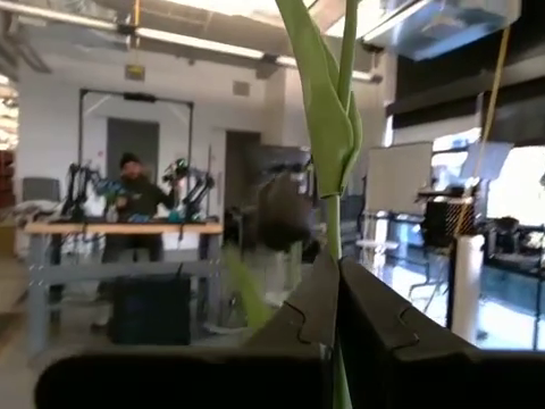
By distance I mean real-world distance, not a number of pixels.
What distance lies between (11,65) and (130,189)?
2.608 metres

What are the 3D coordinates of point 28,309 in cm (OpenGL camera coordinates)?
(-174.1, -75.7, -277.7)

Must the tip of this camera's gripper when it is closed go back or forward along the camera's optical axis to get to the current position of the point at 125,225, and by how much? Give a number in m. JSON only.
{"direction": "forward", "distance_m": 2.505}

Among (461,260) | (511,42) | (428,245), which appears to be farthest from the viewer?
(511,42)

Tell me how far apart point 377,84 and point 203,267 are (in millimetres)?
3235

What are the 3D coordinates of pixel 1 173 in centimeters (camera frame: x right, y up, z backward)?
(-306.0, 35.2, -442.9)

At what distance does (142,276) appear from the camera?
2.680 metres

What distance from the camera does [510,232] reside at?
2.217m

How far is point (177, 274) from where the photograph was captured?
277.5 centimetres

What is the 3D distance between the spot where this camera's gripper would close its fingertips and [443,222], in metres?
2.435

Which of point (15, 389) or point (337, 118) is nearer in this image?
point (337, 118)

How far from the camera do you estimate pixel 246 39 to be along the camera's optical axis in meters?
4.374

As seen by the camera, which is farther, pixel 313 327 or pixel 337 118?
pixel 337 118

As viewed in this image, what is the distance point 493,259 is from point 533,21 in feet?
8.059

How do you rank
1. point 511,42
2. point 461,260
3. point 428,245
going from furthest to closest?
1. point 511,42
2. point 428,245
3. point 461,260

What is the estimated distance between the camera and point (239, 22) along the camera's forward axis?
14.276 ft

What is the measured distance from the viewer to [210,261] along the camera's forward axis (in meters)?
3.050

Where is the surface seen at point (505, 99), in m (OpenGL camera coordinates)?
(2.287, 1.032, -3.398)

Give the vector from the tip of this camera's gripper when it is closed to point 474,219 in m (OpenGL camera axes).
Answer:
(1.190, -0.072, -1.991)

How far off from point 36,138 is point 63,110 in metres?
0.417

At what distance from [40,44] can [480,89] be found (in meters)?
4.751

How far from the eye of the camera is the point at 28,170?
434.6 cm

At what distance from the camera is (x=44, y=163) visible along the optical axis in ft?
14.292

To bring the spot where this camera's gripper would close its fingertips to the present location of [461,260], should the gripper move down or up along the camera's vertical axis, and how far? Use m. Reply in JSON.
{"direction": "down", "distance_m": 0.298}

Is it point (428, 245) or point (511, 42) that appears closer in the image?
point (428, 245)

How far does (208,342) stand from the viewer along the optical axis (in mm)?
2806

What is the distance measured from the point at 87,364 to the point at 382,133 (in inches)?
195.45
